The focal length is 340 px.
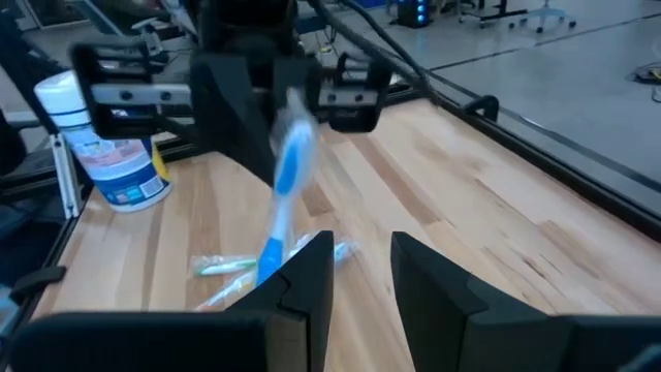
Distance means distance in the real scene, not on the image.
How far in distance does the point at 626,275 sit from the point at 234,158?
0.421m

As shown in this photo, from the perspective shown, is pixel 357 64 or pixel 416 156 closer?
pixel 357 64

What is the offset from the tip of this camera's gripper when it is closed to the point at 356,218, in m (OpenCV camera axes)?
(0.027, 0.026, 0.371)

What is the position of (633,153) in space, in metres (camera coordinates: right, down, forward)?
(1.907, -0.214, 2.093)

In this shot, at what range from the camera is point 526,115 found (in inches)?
103.36

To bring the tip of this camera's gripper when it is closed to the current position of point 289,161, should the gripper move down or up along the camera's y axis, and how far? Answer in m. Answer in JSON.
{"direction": "up", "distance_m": 0.029}

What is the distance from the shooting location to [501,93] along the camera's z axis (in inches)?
117.96

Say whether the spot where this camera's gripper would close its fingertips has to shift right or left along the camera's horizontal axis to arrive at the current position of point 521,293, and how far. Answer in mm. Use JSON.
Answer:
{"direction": "right", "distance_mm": 192}

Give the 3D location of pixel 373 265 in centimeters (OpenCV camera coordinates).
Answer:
(5.2, 9.5, 41.1)

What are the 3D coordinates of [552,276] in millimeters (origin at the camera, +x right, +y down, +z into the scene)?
(243, 98, 366)

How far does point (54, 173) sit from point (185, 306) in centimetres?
49.8

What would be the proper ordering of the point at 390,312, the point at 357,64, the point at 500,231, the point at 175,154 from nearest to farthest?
the point at 357,64
the point at 390,312
the point at 500,231
the point at 175,154

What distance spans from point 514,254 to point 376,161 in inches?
10.72

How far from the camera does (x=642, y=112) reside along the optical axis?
8.092 feet

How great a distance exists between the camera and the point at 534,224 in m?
0.430

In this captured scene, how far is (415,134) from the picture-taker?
657mm

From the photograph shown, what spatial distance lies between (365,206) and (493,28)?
522.7 centimetres

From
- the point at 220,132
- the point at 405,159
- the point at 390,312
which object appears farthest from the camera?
the point at 405,159

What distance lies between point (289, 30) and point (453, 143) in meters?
0.473

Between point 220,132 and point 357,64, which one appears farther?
point 357,64

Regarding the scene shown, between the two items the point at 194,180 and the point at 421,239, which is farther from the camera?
the point at 194,180

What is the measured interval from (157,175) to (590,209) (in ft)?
2.130

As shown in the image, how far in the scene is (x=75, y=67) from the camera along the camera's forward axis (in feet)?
0.560

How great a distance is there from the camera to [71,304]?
41.6 centimetres

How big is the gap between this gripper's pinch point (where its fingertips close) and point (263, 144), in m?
0.080

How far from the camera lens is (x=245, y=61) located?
0.606 ft

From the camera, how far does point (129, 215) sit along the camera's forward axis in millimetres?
553
